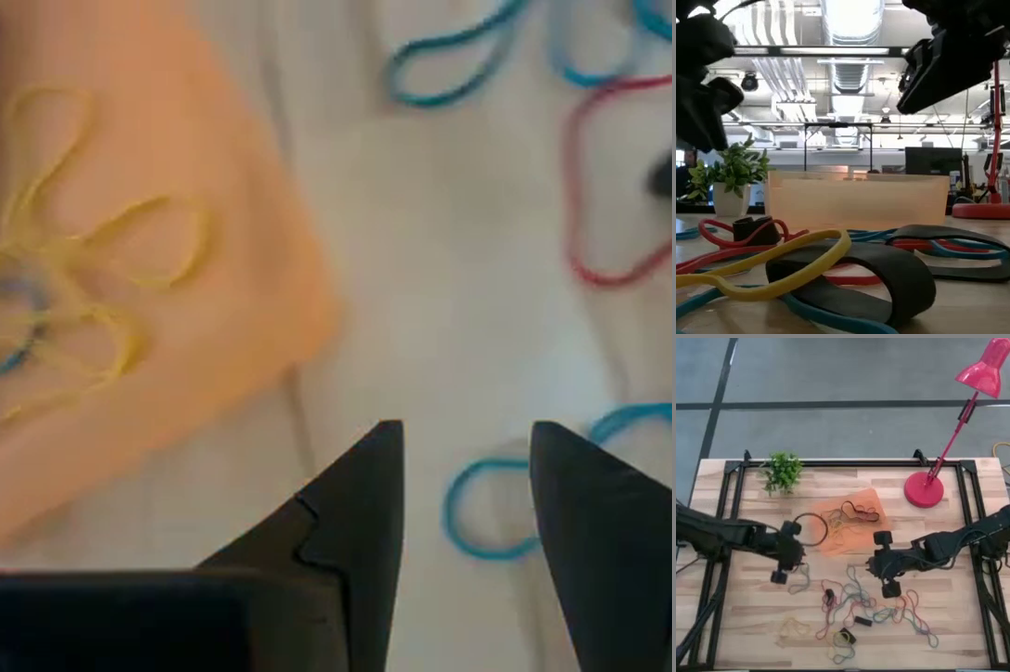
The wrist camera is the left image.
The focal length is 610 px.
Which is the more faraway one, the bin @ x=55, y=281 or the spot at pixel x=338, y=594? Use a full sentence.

Of the bin @ x=55, y=281 and the spot at pixel x=338, y=594, the camera is farther from the bin @ x=55, y=281.

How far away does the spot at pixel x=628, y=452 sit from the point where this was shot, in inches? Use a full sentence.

The spot at pixel x=628, y=452 sits 6.9 in from the camera.

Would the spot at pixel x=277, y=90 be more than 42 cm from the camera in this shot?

No.

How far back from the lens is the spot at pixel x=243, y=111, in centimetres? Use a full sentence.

The camera sees the spot at pixel x=243, y=111 at a depth of 24.3 cm.

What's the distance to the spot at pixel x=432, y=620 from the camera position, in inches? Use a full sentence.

From the lens, the spot at pixel x=432, y=620 is about 7.0 in away.

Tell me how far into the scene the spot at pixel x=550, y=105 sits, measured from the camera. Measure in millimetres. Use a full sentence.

The spot at pixel x=550, y=105 is at a depth of 213 mm.

